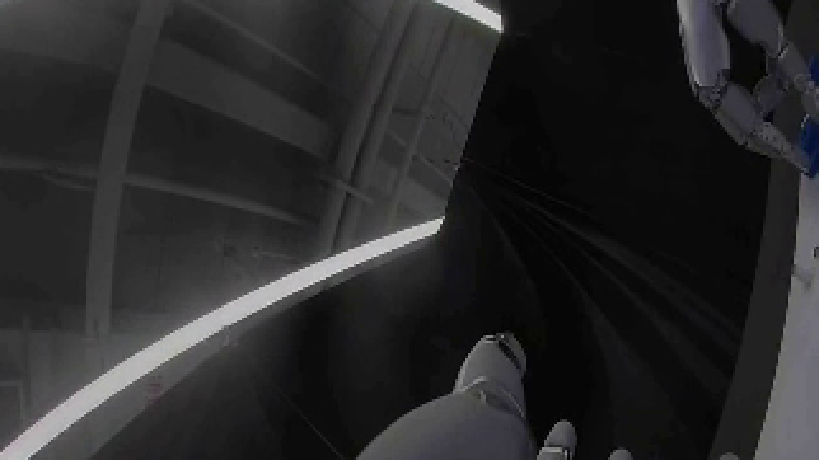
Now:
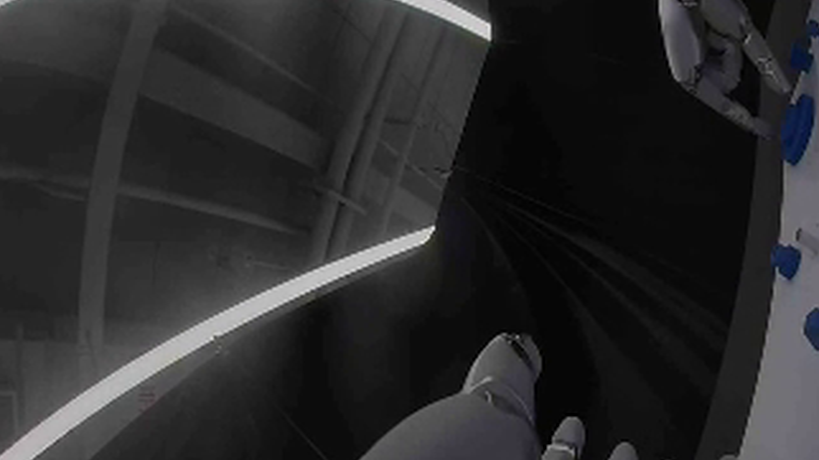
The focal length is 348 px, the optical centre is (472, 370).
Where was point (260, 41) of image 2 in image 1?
[268, 31]
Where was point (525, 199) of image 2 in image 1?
[534, 193]
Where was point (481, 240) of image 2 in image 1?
[491, 233]
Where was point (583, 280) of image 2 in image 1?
[593, 276]
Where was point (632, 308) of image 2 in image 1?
[641, 305]
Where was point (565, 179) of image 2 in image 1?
[575, 173]
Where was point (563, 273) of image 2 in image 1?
[572, 268]
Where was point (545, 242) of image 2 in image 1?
[555, 237]
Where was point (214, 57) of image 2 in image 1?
[222, 46]
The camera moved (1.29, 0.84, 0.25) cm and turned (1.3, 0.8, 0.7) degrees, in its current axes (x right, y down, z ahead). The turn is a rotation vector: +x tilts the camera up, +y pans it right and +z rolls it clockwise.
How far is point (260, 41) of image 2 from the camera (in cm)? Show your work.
Match in image 1: (268, 31)
Lens distortion: too large to triangulate
Depth: about 150.8 cm
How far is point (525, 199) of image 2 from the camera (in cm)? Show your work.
Match in image 1: (534, 193)
Lens distortion: too large to triangulate
Depth: about 135.8 cm
